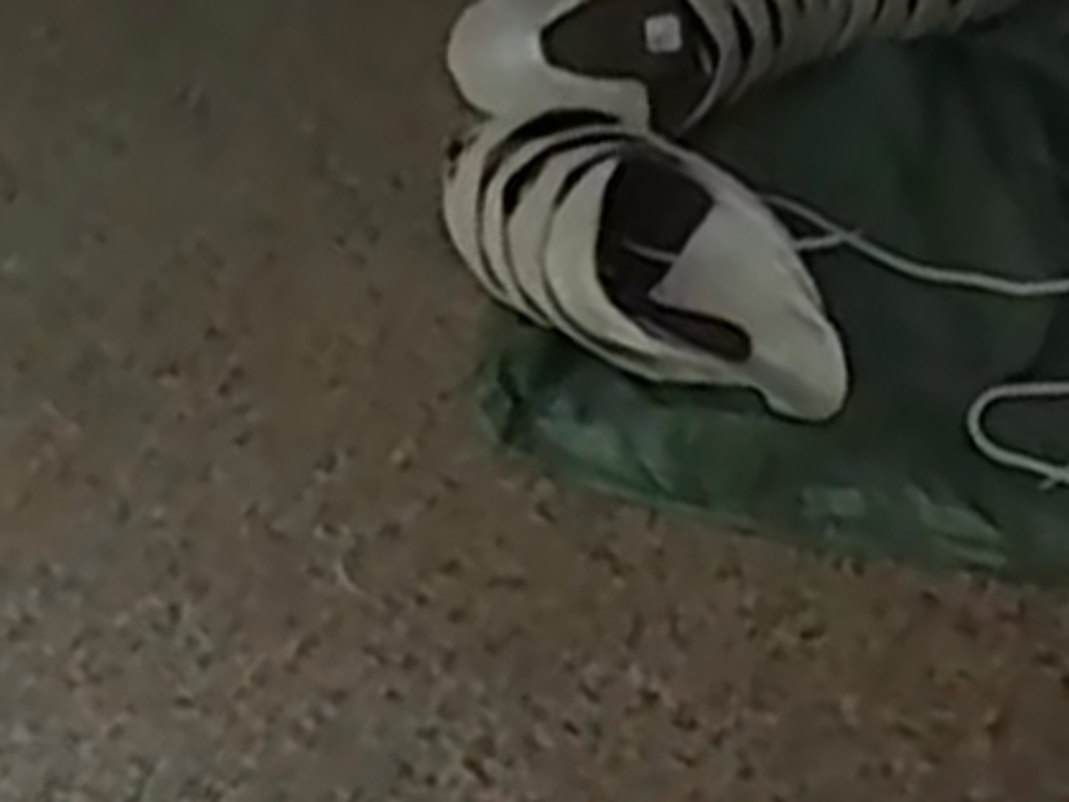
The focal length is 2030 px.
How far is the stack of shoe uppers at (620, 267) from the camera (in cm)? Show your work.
Edges: (446, 161), (848, 363)
Real span ≈ 29.9 cm
Span in pixels = sqrt((848 - 446)^2 + (363 - 161)^2) = 450 px
Distance = focal length * real span / span in pixels = 2030 * 29.9 / 450 = 134.9 cm
